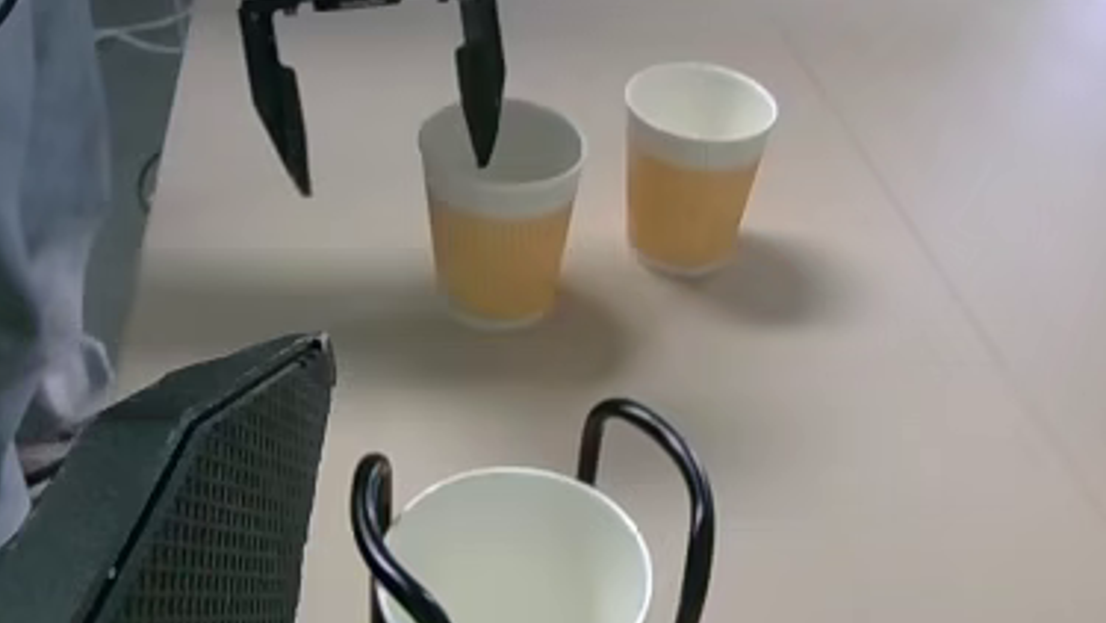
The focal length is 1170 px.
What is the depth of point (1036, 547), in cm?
44.2
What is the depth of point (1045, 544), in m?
0.44
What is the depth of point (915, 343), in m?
0.54
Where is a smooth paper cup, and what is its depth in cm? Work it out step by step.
Location: (502, 217)
Opposite edges: (501, 132), (519, 326)
Size in the image = √((519 − 501)² + (326 − 132)²) = 195 px
Real size ≈ 8.7 cm
Depth = focal length × real size / size in the image = 1170 × 8.7 / 195 = 52.2 cm
